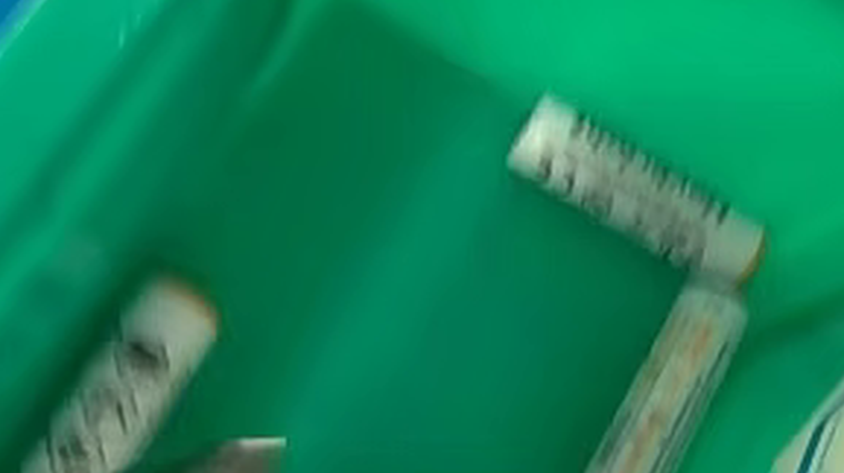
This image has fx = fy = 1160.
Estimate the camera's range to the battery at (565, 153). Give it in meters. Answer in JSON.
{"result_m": 0.227}
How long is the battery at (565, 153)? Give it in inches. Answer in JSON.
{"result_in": 2.2}
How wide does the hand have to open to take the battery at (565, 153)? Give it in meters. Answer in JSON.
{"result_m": 0.015}
